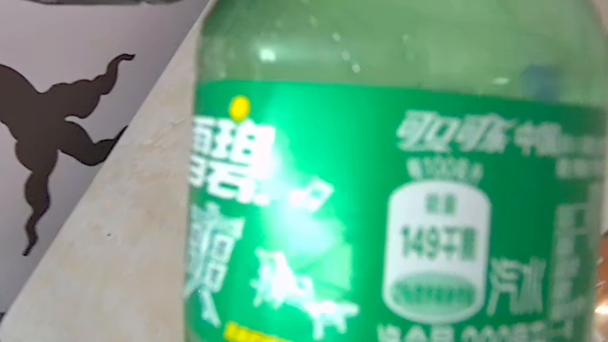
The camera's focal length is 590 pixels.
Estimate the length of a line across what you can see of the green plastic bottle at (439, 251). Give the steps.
Real size ≈ 5.3 cm
Edge pixels: (188, 235), (593, 262)
Size in pixels = √((593 - 188)² + (262 - 235)²) = 406 px
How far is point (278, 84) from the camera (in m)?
0.071
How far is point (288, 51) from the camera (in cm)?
7.2
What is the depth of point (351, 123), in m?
0.068
